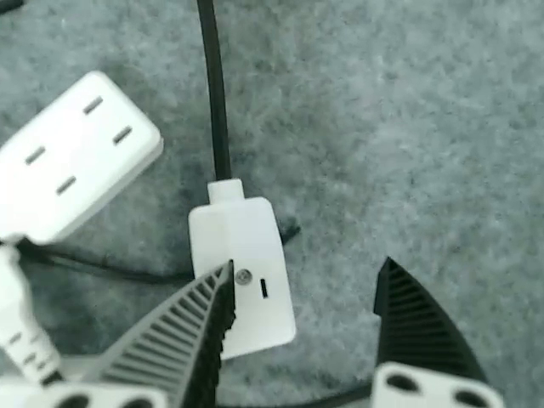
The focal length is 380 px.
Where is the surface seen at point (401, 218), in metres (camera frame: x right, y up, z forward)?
(0.053, -0.006, 0.159)

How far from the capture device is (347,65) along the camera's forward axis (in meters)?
0.151

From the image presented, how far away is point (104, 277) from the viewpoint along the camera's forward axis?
131 millimetres

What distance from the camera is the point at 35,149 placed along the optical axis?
0.356 feet

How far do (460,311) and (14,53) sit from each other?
195mm

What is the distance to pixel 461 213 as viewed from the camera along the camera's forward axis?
0.543 feet

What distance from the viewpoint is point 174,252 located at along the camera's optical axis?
137 mm

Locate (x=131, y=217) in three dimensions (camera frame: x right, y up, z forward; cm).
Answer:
(-4.9, -0.5, 13.3)

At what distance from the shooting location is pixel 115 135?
4.44 inches

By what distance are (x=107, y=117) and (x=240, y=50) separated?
0.183 feet

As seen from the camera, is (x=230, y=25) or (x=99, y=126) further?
(x=230, y=25)

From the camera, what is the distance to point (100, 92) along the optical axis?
0.112 m

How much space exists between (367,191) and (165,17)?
0.325 feet

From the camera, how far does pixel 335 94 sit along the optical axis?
15.0cm

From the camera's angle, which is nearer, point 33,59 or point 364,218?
point 33,59

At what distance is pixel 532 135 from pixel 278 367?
0.151 metres

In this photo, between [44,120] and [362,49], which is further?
[362,49]
